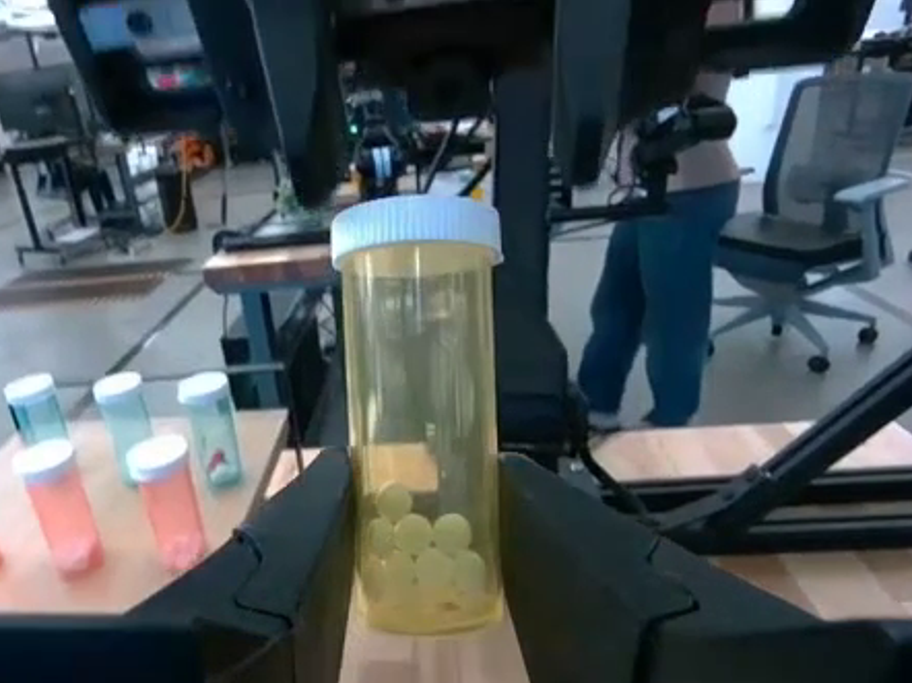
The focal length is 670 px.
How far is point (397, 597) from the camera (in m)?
0.095
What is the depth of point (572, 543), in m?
0.075
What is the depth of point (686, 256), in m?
1.536
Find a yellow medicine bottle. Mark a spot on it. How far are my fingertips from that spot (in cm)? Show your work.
Where the fingertips would meet: at (435, 485), depth ≈ 11.0 cm
Yellow medicine bottle: at (417, 405), depth ≈ 9.6 cm
Ahead = object depth - fingertip depth = 9.6 - 11.0 = -1.4 cm
Right of the fingertips ≈ -0.4 cm
Down from the fingertips ≈ -1.4 cm
Straight-line distance = √(ahead² + right² + down²) = √((-1.4)² + (-0.4)² + (-1.4)²) = 2.0 cm
